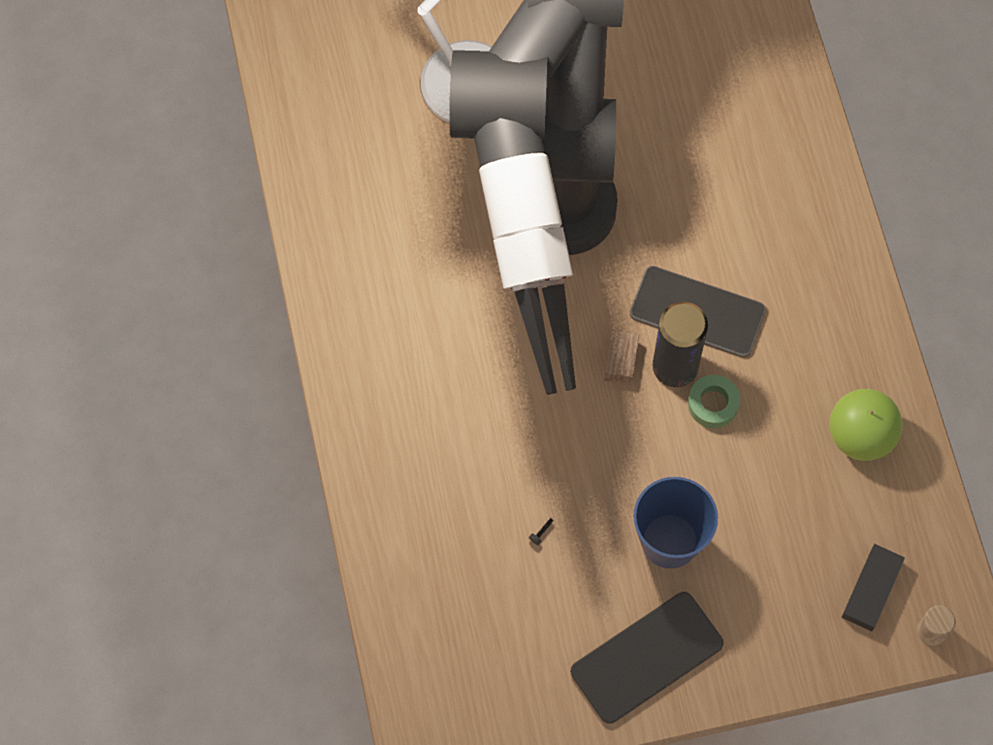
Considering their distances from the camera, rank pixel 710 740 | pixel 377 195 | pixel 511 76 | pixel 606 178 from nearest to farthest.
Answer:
pixel 511 76 → pixel 606 178 → pixel 377 195 → pixel 710 740

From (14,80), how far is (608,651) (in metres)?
1.838

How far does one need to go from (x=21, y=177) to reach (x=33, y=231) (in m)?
0.106

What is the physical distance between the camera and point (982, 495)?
10.840 ft

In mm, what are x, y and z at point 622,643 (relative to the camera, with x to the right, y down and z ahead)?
(137, 295, 2248)

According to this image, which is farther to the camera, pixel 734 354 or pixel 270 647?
pixel 270 647

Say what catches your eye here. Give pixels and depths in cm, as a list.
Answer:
- block (873, 587): 225.8 cm
- cup (674, 521): 230.2 cm

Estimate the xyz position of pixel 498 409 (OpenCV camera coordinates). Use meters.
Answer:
(0.003, 0.043, 2.355)

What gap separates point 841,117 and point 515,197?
55.1 cm

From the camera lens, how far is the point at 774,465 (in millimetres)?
2328

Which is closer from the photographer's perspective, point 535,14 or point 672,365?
point 535,14

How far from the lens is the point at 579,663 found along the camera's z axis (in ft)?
7.353

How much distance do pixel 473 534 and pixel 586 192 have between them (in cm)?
40.5

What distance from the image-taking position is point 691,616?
2.259 m

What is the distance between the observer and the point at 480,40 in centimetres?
252.7

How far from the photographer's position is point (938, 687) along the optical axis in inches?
125.74

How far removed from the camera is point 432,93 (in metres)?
2.480

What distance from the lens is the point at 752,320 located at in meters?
2.383
